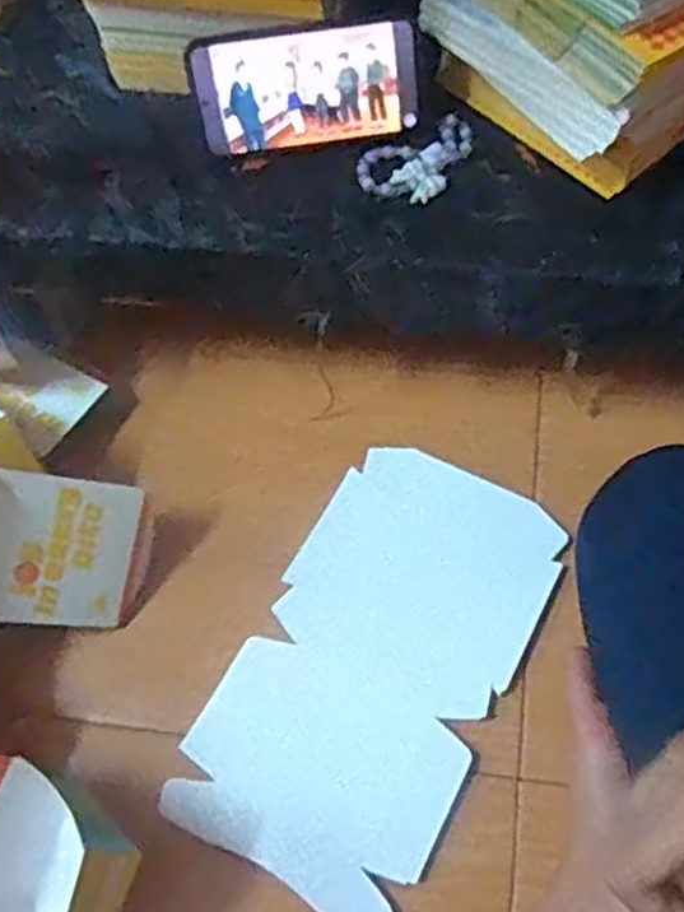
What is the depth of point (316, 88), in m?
0.599
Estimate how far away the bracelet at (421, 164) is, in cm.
61.4
